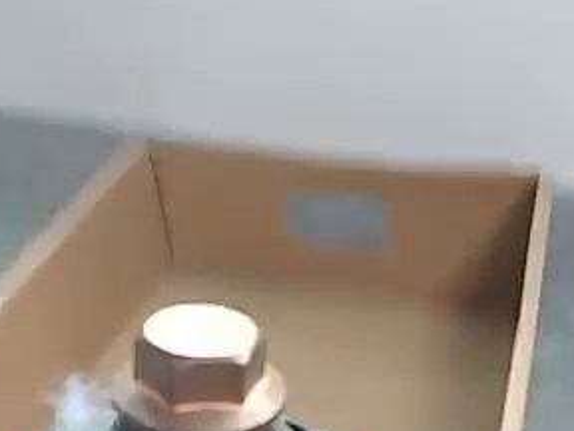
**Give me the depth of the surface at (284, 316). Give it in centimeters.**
41 centimetres

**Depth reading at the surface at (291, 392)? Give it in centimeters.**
37 centimetres

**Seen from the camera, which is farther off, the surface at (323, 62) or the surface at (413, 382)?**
the surface at (323, 62)

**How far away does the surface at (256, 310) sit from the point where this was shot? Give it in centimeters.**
41 centimetres

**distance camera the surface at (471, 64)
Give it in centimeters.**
48 centimetres

